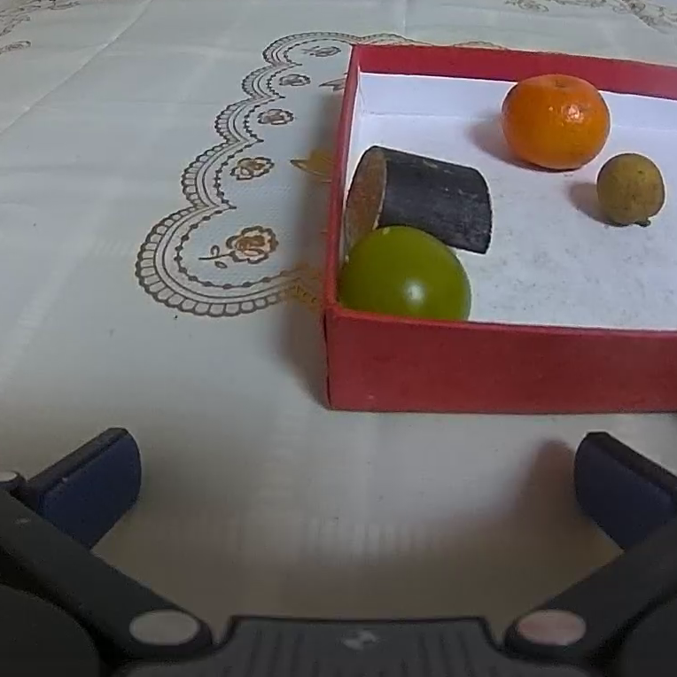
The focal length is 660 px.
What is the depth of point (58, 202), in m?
0.252
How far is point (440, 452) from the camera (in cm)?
16.0
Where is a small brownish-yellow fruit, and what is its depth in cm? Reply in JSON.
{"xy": [631, 182], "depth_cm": 22.5}
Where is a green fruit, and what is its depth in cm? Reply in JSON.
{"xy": [400, 270], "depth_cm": 16.4}
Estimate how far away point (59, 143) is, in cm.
29.4
